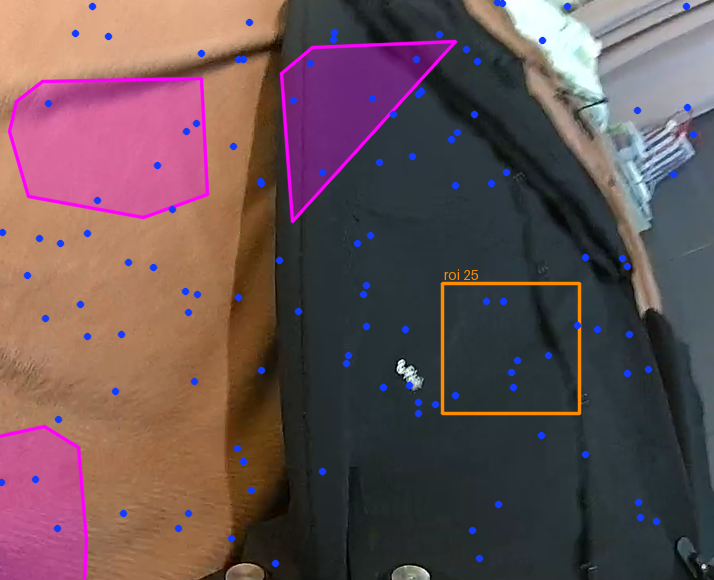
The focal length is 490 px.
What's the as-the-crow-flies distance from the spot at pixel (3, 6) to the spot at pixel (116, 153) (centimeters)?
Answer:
7.9 centimeters
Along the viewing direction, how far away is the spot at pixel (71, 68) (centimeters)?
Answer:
13.0 centimeters
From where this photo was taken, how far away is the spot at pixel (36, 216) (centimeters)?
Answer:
10.8 centimeters
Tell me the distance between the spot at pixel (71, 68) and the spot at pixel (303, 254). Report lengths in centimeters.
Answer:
10.3 centimeters
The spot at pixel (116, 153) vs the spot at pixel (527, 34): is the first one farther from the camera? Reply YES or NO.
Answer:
NO
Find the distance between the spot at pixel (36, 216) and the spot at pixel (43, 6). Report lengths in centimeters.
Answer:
9.3 centimeters
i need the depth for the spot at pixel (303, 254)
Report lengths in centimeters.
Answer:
13.8 centimeters
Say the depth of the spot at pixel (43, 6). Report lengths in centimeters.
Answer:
12.9 centimeters
